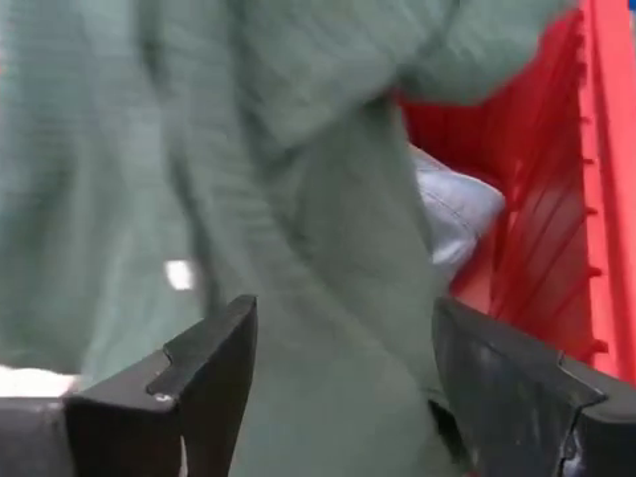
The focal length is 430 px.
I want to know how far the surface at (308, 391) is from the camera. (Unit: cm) 15.8
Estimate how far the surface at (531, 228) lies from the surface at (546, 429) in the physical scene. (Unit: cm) 24.1
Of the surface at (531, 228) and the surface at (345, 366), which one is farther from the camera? surface at (531, 228)
